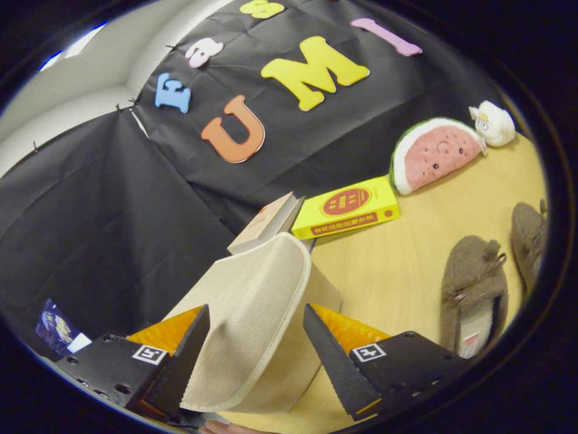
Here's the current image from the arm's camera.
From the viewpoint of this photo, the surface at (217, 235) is 1.034 m away.
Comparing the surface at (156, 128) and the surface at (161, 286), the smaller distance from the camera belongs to the surface at (161, 286).
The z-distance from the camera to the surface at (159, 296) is 0.755 m.
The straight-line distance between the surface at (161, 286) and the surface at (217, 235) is 0.461 m.
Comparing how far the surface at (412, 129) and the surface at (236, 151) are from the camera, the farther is the surface at (236, 151).
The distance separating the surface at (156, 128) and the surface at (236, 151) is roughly 0.735 m.
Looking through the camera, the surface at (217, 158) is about 0.916 m away.
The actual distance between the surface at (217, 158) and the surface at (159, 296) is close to 0.894 m.
